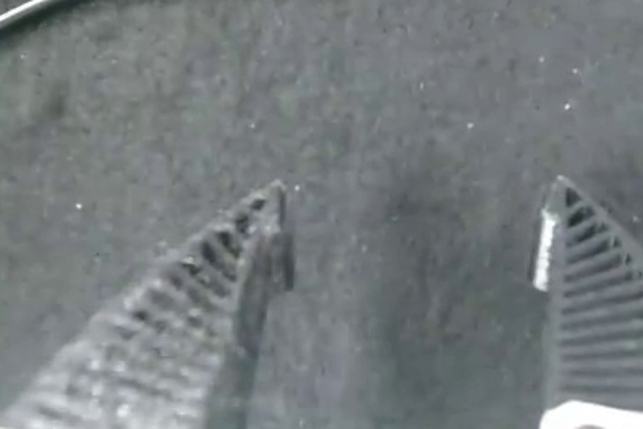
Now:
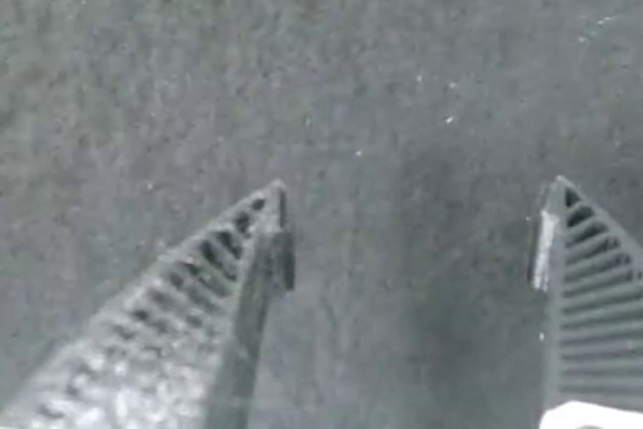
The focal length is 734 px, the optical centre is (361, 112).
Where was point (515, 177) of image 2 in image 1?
[628, 177]
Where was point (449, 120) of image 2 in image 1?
[567, 108]
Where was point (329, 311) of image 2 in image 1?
[419, 282]
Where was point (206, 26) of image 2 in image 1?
out of view
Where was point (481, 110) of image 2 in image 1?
[602, 103]
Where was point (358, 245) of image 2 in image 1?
[457, 220]
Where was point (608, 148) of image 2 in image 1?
out of view
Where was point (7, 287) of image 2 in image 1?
[94, 205]
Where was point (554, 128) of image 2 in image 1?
out of view
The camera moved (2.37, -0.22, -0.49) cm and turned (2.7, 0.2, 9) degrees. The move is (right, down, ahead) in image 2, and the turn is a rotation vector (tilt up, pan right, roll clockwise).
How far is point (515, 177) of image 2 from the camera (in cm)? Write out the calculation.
Match in image 1: (628, 177)
Lens distortion: small
Without the rotation = (628, 177) rotated by (-2.7, -0.2, -9) degrees = (636, 169)
Disparity in x = 636 - 515 = 121 px
Pixels from centre = 636 - 361 = 275 px
Depth = (focal length * move right - pixels from centre * move ahead) / disparity = (734 * 2.37 - 275 * (-0.49)) / 121 = (1739.58 - (-134.75)) / 121 = 1874.33 / 121 = 15.5 cm
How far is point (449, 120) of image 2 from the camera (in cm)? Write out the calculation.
Match in image 1: (567, 108)
Lens distortion: small
Without the rotation = (567, 108) rotated by (-2.7, -0.2, -9) degrees = (564, 110)
Disparity in x = 564 - 449 = 115 px
Pixels from centre = 564 - 361 = 203 px
Depth = (focal length * move right - pixels from centre * move ahead) / disparity = (734 * 2.37 - 203 * (-0.49)) / 115 = (1739.58 - (-99.47)) / 115 = 1839.05 / 115 = 16.0 cm
